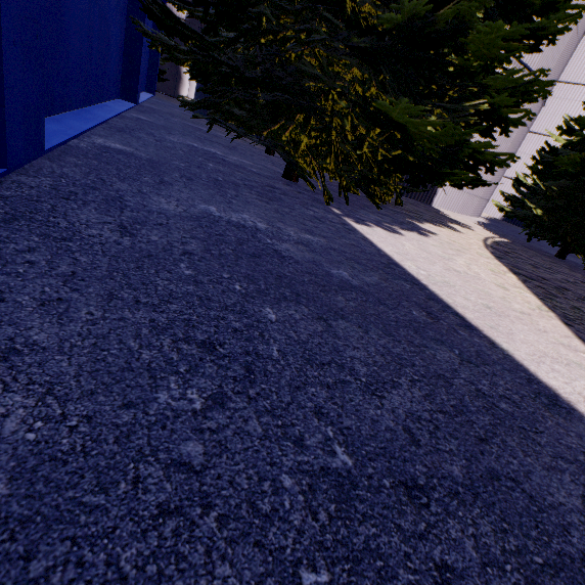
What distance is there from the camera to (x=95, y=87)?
7.26 meters

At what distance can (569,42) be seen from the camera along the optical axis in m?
12.9

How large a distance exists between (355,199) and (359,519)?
24.9 ft

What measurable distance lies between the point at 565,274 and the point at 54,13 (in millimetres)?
11588

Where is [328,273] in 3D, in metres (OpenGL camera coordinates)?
(0.34, 0.18, -3.05)

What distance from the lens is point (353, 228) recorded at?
507cm

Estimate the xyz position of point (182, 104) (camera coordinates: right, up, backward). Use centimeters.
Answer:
(-375, 644, -1109)

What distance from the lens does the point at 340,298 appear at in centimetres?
265

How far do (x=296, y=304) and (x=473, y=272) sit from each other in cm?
395

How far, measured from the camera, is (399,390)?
1.83 m

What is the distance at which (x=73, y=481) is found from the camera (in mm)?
974

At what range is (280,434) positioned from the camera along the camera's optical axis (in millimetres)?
1334

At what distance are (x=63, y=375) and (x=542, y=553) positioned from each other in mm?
1916

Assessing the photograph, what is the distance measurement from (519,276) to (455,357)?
4805 millimetres

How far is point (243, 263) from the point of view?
265 cm

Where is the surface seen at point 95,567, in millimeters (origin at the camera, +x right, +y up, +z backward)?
(-480, -669, -832)

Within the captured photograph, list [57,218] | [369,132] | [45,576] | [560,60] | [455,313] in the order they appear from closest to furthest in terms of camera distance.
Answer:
1. [45,576]
2. [57,218]
3. [455,313]
4. [369,132]
5. [560,60]

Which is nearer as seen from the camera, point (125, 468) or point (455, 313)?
point (125, 468)

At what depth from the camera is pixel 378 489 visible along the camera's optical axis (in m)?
1.26

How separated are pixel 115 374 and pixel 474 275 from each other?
5009mm

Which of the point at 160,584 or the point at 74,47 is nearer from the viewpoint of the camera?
the point at 160,584

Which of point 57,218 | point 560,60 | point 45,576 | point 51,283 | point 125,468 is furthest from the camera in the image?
point 560,60

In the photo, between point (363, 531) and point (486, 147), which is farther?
point (486, 147)
